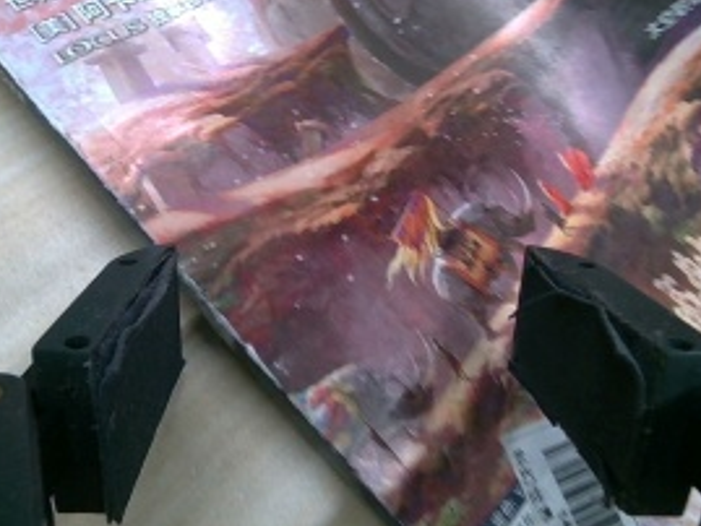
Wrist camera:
Prompt: What's the as-the-crow-flies distance from the spot at pixel (212, 384) to the spot at pixel (277, 443), in centimeters? Reply in plain English.
Response: Measured point to point, the spot at pixel (212, 384) and the spot at pixel (277, 443) are 1.6 centimeters apart.

Prompt: What's the as-the-crow-flies distance from the spot at pixel (199, 282) to the spot at pixel (160, 272), in centimeters? Reply in plain English.
Response: Measured point to point, the spot at pixel (199, 282) and the spot at pixel (160, 272) are 2.4 centimeters apart.

Prompt: What's the as-the-crow-flies distance from the spot at pixel (684, 371) to the spot at pixel (14, 371), in centimeters? Reply in plain English.
Response: Measured point to point, the spot at pixel (684, 371) and the spot at pixel (14, 371) are 9.7 centimeters apart.

Prompt: Find the distance between the spot at pixel (277, 443) and the camera. Report lengths in centimeters. Reply in plain English.
Response: The spot at pixel (277, 443) is at a depth of 9.8 centimeters.

Prompt: distance camera the spot at pixel (14, 371)
Report lengths in centimeters. Reply in plain English.
Response: The spot at pixel (14, 371) sits 9.1 centimeters from the camera.

Prompt: The spot at pixel (684, 371) — depth, in centimeters? Reply in plain English.
Response: The distance from the camera to the spot at pixel (684, 371) is 6.6 centimeters.

Prompt: Work out how far the spot at pixel (199, 282) is from the camera's viewpoint. Report lengths in centimeters. Reply in plain English.
Response: The spot at pixel (199, 282) lies at roughly 10.5 centimeters from the camera.

